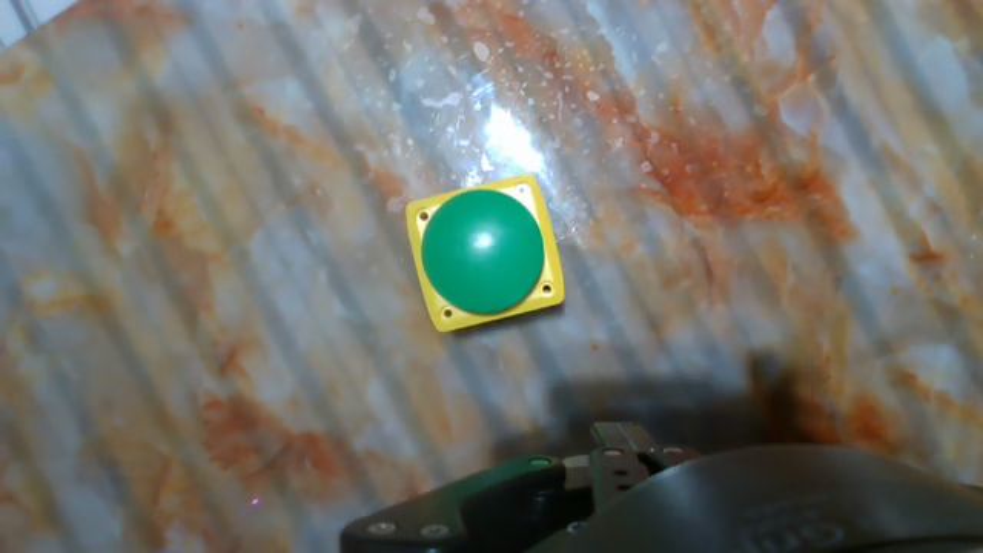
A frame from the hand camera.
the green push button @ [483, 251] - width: 5.9 centimetres
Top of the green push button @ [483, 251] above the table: 9.1 centimetres
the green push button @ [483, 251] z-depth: 33.4 centimetres
